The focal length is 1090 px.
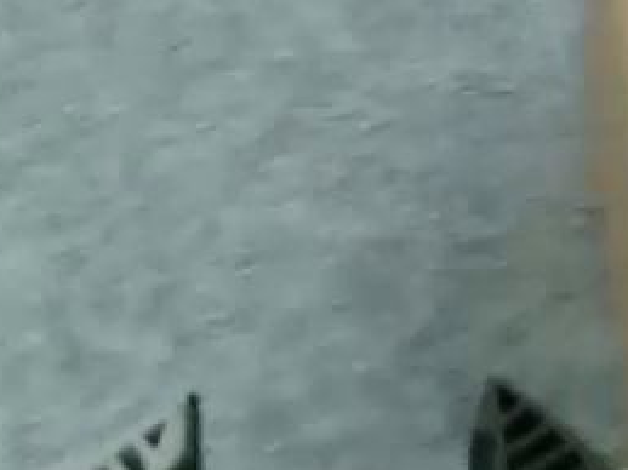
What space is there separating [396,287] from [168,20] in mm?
111

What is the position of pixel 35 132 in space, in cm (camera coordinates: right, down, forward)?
(-8.0, -3.0, 31.6)

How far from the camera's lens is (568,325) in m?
0.293

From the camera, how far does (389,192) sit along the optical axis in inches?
12.15

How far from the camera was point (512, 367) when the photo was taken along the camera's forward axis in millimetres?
288

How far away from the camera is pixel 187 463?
4.61 inches

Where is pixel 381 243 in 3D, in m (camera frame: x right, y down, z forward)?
(0.019, 0.002, 0.302)

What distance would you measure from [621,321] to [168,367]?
4.77 inches

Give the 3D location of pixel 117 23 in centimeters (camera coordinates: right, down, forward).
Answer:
(-6.0, -6.4, 33.5)

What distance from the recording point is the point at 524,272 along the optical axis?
0.980 ft

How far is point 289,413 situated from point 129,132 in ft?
0.314

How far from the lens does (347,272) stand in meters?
0.298

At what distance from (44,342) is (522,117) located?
14.9 cm

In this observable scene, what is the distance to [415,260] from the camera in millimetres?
300

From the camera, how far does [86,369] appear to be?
286 mm

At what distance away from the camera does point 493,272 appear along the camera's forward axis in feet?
0.980

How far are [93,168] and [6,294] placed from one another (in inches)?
1.72

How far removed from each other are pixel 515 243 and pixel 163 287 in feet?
0.320
